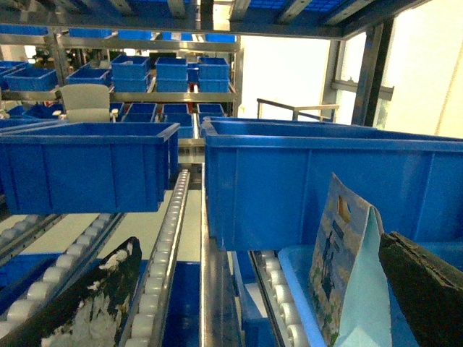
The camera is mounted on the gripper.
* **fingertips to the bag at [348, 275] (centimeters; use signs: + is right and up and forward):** [8.9, -13.0, 10.1]
